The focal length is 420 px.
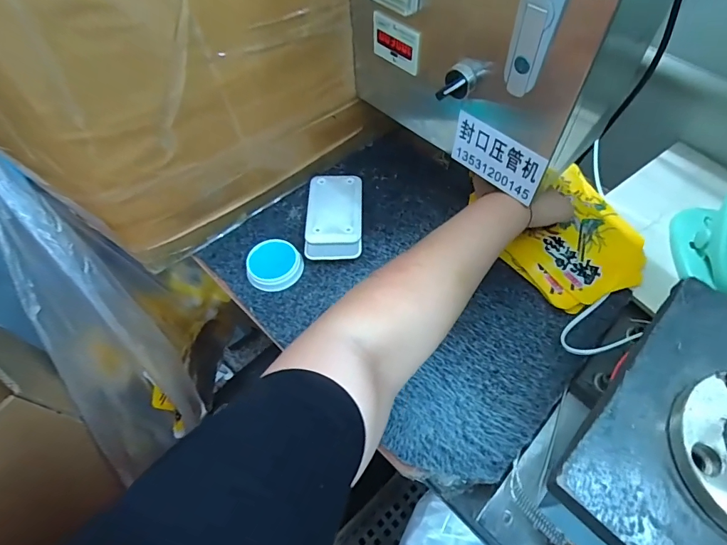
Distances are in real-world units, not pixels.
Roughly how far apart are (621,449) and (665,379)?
0.107 feet

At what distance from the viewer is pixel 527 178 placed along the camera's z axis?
38.6cm

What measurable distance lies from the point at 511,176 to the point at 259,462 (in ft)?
1.068

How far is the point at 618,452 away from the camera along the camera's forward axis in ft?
0.421

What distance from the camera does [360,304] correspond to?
1.108 feet

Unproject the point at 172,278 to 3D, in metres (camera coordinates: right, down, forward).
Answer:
(-0.336, 0.010, 0.783)

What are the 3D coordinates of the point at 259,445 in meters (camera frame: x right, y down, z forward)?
(-0.062, 0.104, 0.260)

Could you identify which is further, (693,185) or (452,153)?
(693,185)

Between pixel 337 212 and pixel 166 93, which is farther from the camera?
pixel 337 212

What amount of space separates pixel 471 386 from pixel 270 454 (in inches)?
8.88

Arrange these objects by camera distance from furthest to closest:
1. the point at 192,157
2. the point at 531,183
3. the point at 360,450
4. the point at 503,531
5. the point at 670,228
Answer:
the point at 670,228 > the point at 192,157 > the point at 531,183 > the point at 503,531 > the point at 360,450

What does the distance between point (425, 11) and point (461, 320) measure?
29.8cm

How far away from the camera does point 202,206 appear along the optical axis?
0.474 metres

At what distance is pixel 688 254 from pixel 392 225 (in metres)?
0.355

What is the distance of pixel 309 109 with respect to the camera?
474 mm

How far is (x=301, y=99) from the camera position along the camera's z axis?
1.507 ft

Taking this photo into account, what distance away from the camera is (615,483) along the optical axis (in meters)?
0.124

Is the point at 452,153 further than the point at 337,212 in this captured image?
No

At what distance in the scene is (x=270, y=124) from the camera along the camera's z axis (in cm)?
45.1

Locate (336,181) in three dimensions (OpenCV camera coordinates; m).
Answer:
(-0.032, -0.114, 0.529)

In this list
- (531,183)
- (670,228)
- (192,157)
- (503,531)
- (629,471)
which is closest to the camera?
(629,471)

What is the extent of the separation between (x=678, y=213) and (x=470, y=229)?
329mm

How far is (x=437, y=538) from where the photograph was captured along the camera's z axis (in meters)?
0.467
